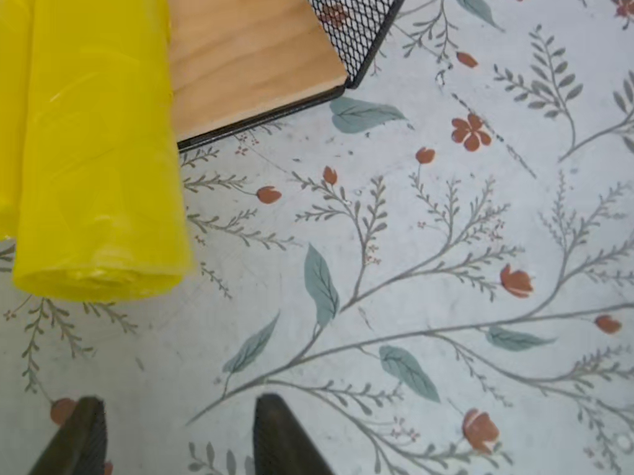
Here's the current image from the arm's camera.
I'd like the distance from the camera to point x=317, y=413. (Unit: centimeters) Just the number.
15.6
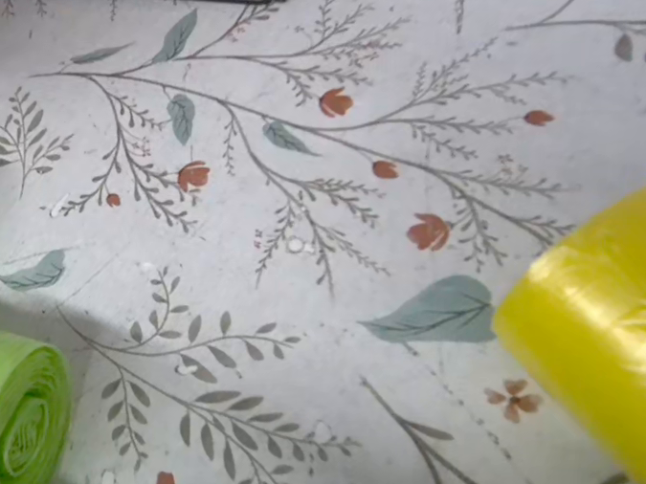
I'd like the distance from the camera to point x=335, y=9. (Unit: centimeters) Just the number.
26.2
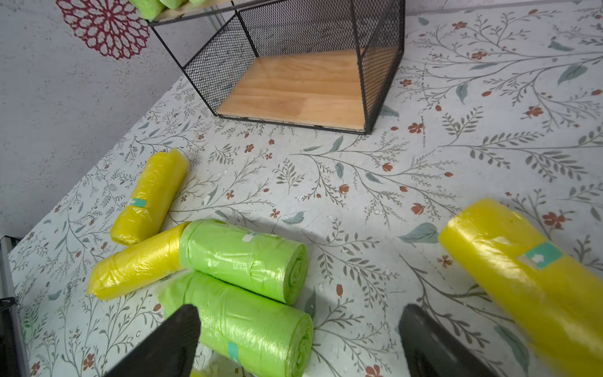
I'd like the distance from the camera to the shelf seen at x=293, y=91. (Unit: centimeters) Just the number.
37.4
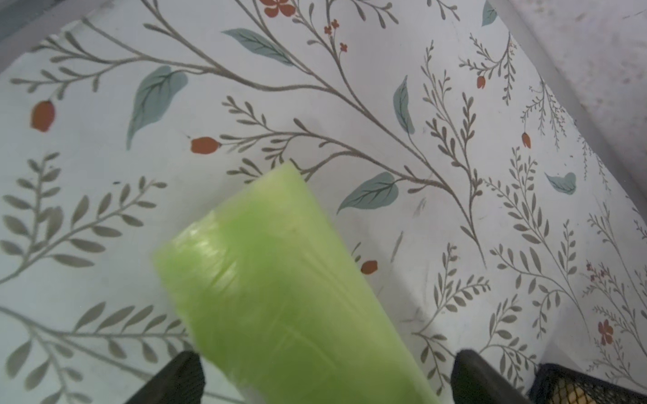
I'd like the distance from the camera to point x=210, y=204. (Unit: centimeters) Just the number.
11.8
